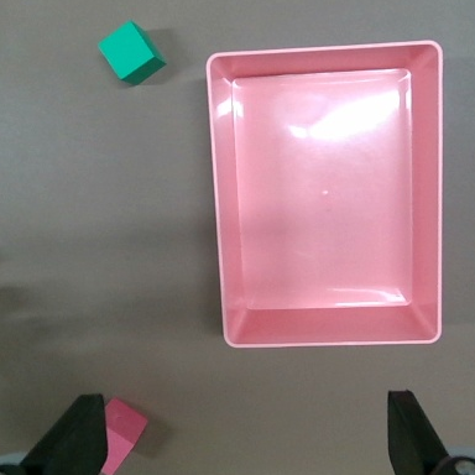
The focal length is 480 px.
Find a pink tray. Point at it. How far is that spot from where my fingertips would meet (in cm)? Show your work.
Where the fingertips would meet: at (247, 398), depth ~ 16.4 cm
Pink tray: at (327, 132), depth ~ 59.4 cm
Forward = object depth - fingertip depth = 59.4 - 16.4 = 43.0 cm
Right of the fingertips ~ 7.1 cm
Down from the fingertips ~ -17.3 cm
Distance = sqrt(forward**2 + right**2 + down**2) = sqrt(43.0**2 + 7.1**2 + (-17.3)**2) = 46.9 cm
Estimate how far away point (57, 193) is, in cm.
63.0
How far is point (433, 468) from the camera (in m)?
0.11
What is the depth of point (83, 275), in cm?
64.6
